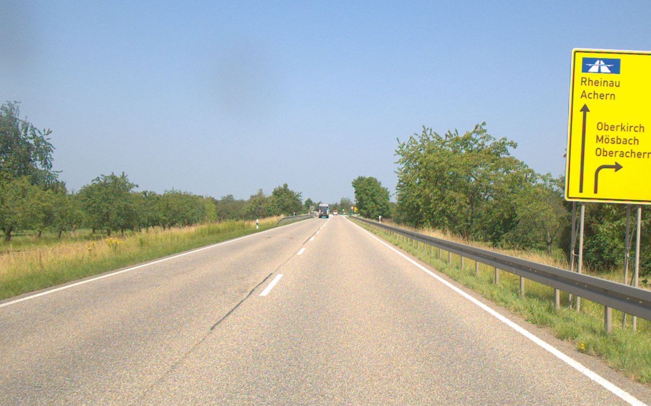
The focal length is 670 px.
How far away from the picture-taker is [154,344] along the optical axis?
776 centimetres

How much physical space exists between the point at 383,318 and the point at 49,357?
466 cm

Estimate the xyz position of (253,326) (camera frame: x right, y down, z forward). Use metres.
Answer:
(-0.97, 1.59, 9.14)

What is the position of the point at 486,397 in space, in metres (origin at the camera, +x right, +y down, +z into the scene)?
(1.37, 1.58, 5.67)

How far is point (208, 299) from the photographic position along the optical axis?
466 inches

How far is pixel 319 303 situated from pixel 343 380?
205 inches

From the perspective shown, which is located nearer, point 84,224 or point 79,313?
point 79,313

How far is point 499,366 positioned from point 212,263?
14.0m

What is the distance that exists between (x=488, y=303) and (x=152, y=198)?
7168 centimetres

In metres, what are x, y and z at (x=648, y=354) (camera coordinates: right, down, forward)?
(3.36, 1.51, 6.86)

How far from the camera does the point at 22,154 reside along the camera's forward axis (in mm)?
70656

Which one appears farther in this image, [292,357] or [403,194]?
[403,194]

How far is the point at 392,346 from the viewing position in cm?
784

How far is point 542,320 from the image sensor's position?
9.51 metres

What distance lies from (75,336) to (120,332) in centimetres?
62

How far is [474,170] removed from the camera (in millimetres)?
39420

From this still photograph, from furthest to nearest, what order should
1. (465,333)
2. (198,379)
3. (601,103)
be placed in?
1. (601,103)
2. (465,333)
3. (198,379)

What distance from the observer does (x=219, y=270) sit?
17687mm

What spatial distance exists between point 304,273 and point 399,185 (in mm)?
42972

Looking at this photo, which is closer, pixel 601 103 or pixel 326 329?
pixel 326 329

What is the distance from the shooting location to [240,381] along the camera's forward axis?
6.26 metres

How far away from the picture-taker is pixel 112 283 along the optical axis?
554 inches

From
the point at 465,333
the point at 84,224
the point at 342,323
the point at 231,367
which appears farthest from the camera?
the point at 84,224
